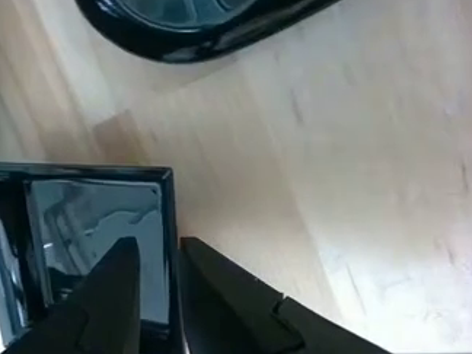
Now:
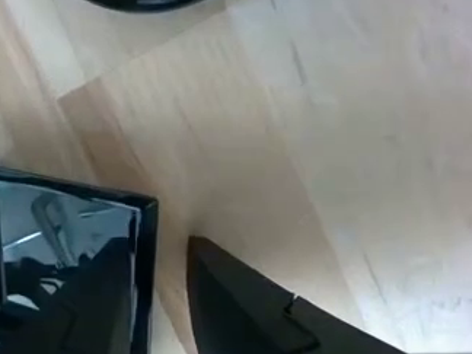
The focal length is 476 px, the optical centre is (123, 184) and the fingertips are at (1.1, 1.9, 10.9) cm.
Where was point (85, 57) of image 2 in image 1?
[117, 93]
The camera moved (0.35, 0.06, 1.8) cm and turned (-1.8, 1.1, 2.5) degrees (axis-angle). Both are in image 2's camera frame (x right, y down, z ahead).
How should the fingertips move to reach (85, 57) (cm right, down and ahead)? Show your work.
Match in image 1: (117, 93)
Lens distortion: small
Without the rotation = (117, 93) rotated by (1.8, -1.1, -2.5) degrees = (103, 78)
Shift in y = 78 − 57 = 21 px
Pixels from centre = 78 − 184 = -106 px
Depth = (focal length × move down − pixels from centre × move ahead) / shift = (476 × 0.06 − (-106) × 1.8) / 21 = (28.56 − (-190.8)) / 21 = 219.36 / 21 = 10.4 cm
Right of the camera = (x − centre x) × depth / focal length = (85 − 123) × 10.4 / 476 = -0.8 cm
Down from the camera = (y − centre y) × depth / focal length = (57 − 184) × 10.4 / 476 = -2.8 cm
Offset = (right, down, depth) − fingertips = (-0.8, -2.8, 10.4) − (1.1, 1.9, 10.9) = (-1.9, -4.7, -0.5) cm
Would closing now pinch that exact spot? no
